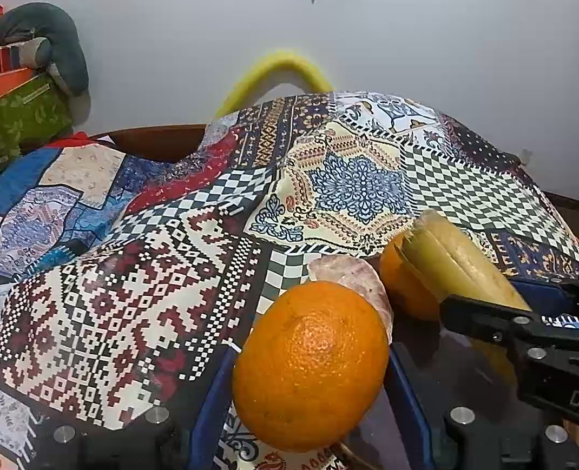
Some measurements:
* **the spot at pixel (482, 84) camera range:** 47 in
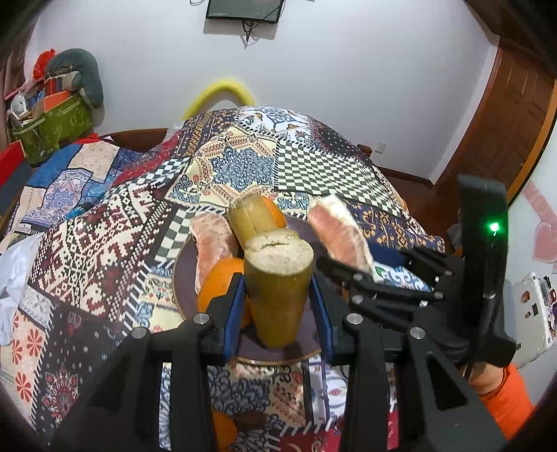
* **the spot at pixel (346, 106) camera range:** 50 in
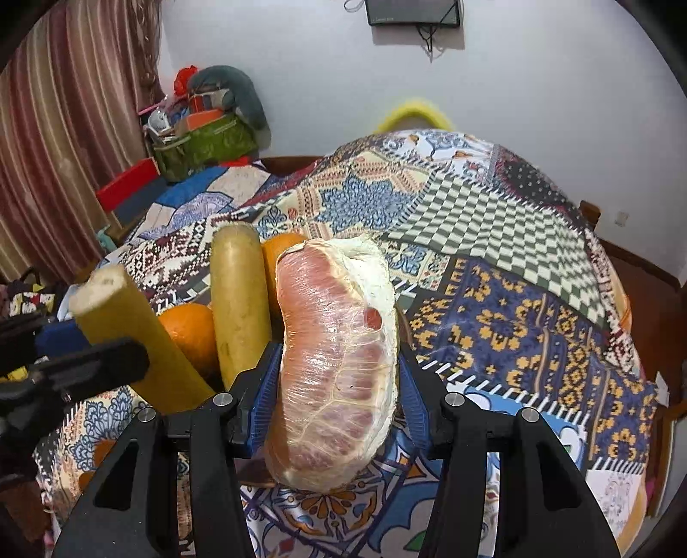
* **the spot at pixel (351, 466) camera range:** 3 in
